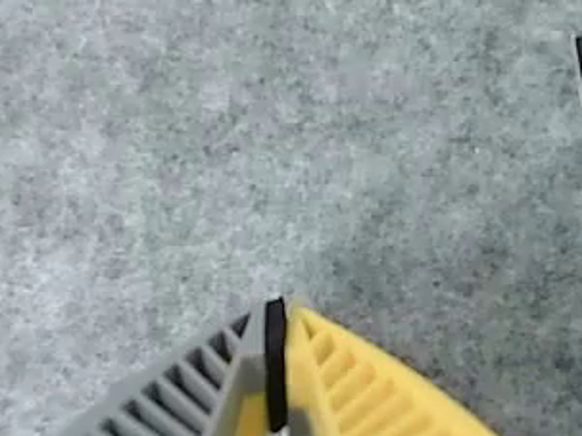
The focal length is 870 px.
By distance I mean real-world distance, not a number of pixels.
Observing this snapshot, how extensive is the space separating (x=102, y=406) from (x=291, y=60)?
61mm

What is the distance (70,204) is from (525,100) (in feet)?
0.246

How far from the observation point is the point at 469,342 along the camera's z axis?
0.425 feet

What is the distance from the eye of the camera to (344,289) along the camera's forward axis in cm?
13.4

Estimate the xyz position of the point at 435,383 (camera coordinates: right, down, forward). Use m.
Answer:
(0.022, 0.025, 0.131)

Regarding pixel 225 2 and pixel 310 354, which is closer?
pixel 310 354

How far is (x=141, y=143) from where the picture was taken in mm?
143

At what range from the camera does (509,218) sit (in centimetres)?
12.8

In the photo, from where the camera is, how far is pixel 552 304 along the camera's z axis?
127 millimetres

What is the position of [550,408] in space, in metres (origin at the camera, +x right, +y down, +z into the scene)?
(0.038, 0.028, 0.127)

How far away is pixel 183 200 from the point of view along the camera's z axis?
0.141m

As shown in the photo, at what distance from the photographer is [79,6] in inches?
5.75

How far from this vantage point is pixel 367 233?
5.25 inches

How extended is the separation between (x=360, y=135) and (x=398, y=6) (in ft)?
0.068

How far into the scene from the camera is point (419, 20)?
132 millimetres

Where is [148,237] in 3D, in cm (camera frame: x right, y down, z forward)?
(-2.3, 0.3, 14.2)

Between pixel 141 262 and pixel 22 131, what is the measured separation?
0.101 ft

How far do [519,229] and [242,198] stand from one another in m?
0.043

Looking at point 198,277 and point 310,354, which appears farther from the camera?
point 198,277
